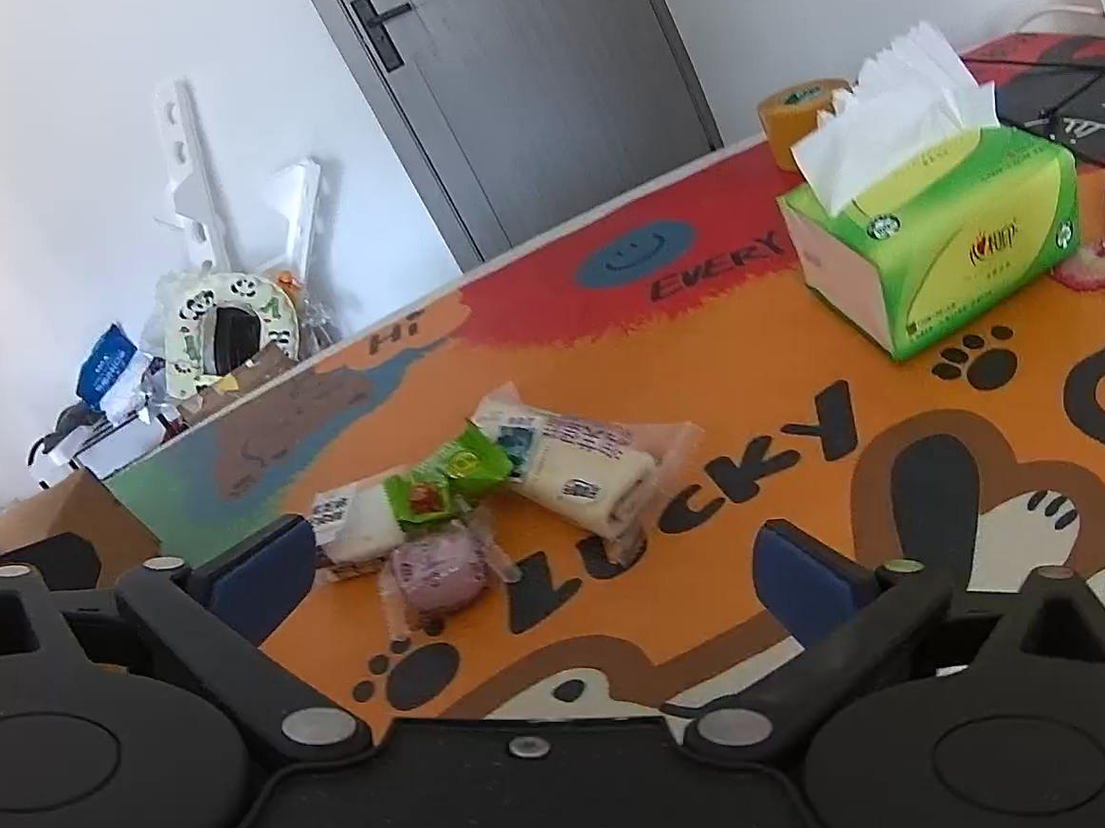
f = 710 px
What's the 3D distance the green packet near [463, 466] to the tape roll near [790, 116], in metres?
0.364 metres or so.

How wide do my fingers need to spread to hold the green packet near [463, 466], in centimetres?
Roughly 2.7 centimetres.

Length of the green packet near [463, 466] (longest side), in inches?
Around 2.4 inches, longest side.

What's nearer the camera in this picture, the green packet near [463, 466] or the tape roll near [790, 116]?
The green packet is nearer the lens.

